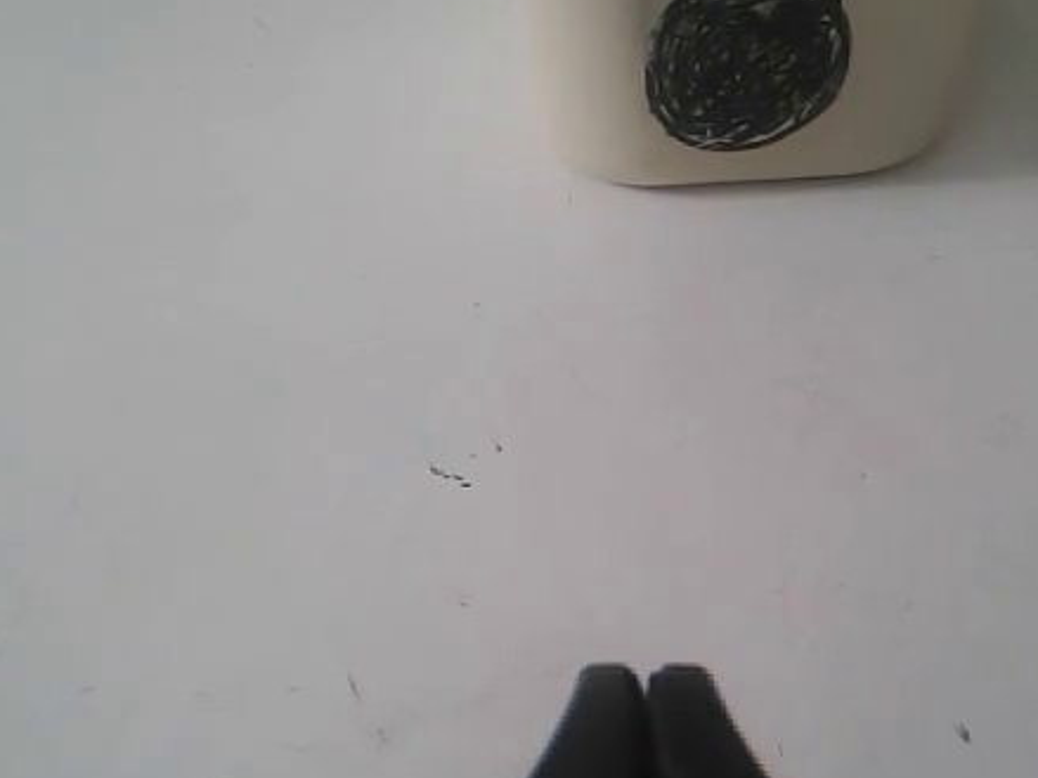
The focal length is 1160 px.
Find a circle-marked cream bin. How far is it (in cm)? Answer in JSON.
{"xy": [755, 53], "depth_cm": 38.3}
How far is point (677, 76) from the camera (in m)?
0.389
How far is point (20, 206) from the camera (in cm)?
43.7
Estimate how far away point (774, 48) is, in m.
0.382
